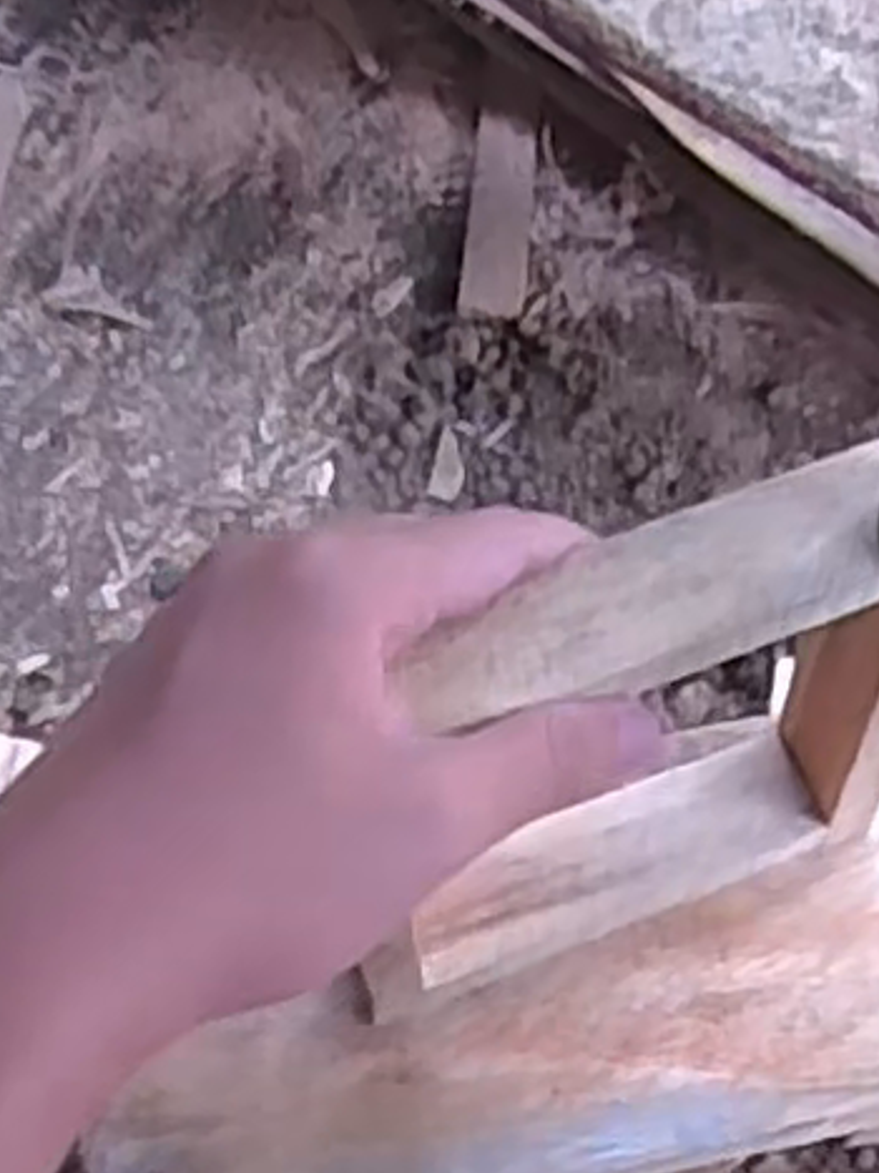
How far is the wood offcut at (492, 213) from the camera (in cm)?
73.2
